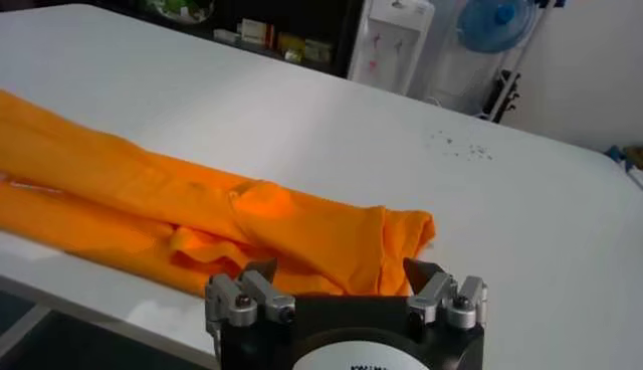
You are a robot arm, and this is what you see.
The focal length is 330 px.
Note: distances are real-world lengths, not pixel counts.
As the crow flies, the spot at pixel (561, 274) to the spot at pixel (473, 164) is 8.2in.
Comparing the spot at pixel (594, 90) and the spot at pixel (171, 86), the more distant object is the spot at pixel (594, 90).
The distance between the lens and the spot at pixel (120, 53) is 23.1in.
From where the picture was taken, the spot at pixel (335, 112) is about 22.5in away.
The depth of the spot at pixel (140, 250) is 10.9in.
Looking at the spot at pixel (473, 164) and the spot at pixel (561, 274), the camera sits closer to the spot at pixel (561, 274).
